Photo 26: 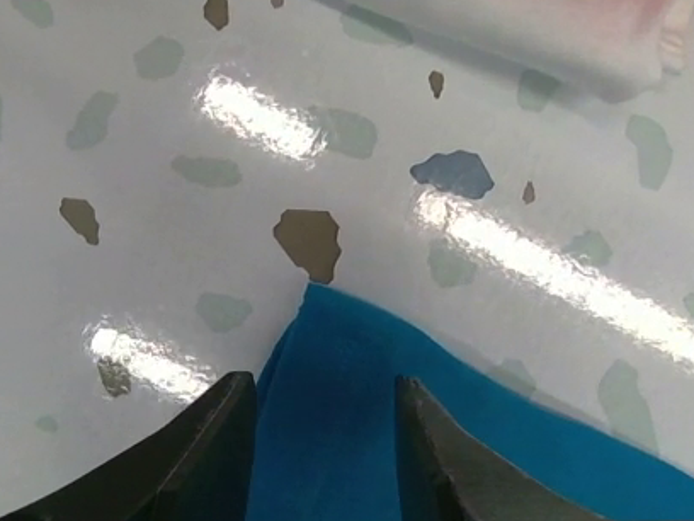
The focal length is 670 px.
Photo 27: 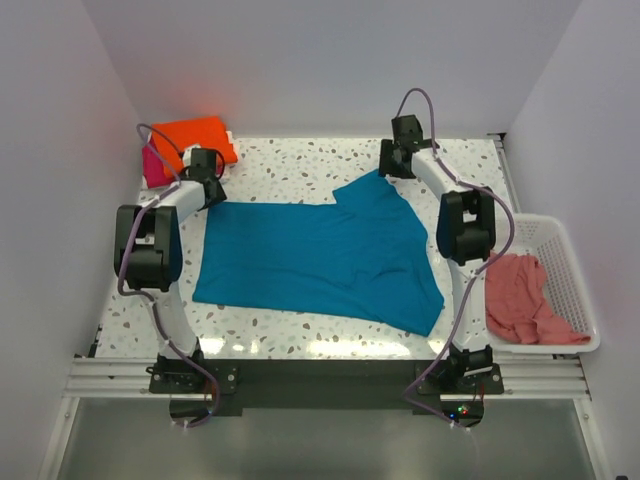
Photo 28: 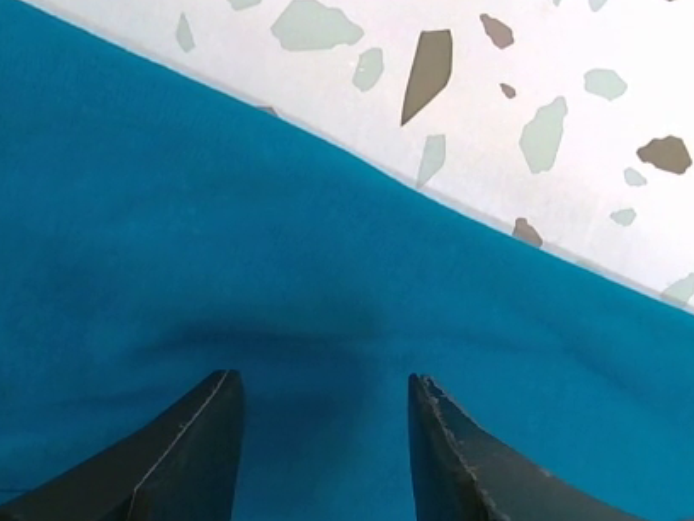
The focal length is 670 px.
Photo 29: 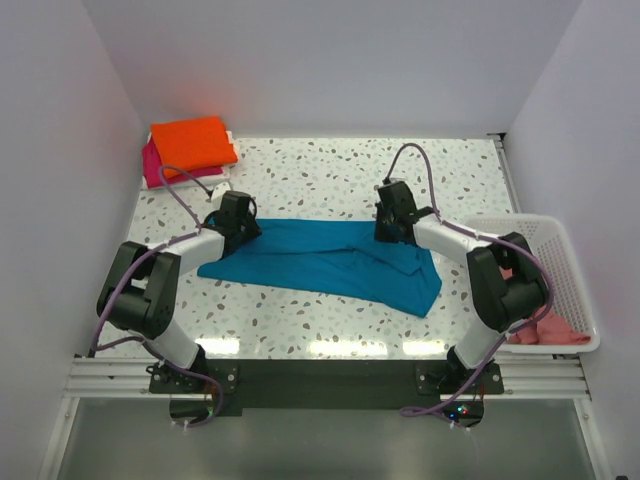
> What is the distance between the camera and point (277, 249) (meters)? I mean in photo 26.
about 0.163 meters
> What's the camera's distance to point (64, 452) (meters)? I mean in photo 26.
about 0.168 meters
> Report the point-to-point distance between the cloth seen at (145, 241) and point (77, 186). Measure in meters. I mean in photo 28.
about 0.019 meters
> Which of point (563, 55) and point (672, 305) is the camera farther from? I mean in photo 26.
point (672, 305)
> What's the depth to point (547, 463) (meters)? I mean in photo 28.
about 0.188 meters
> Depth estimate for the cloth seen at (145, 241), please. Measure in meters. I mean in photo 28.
about 0.153 meters
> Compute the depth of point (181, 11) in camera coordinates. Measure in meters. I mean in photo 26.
about 0.157 meters
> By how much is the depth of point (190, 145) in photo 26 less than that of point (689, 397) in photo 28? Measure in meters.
0.037 meters
